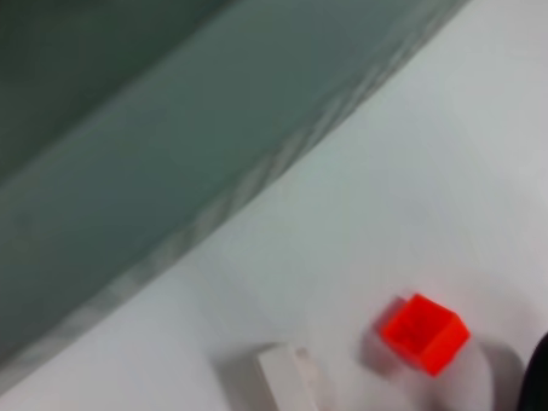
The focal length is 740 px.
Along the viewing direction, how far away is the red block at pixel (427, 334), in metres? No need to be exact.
0.19
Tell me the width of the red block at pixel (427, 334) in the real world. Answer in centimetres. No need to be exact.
2
